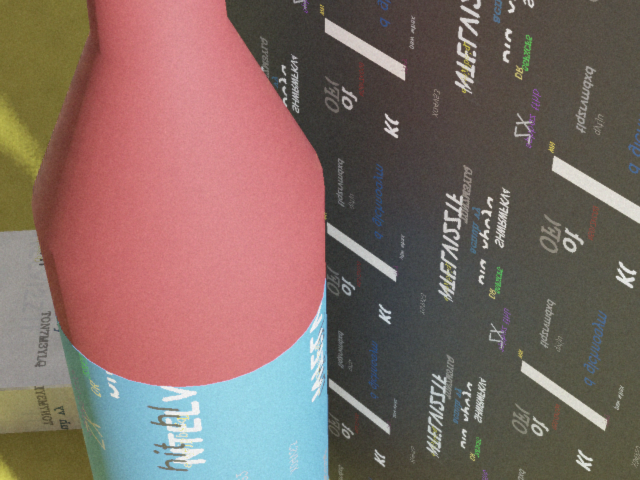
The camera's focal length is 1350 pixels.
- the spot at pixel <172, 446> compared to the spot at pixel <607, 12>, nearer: the spot at pixel <607, 12>
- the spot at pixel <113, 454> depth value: 15.2 inches
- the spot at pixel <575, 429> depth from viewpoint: 14.5 inches
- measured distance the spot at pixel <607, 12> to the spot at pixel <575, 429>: 5.3 inches
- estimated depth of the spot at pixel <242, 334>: 13.4 inches
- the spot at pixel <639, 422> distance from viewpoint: 13.6 inches
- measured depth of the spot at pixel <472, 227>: 13.9 inches
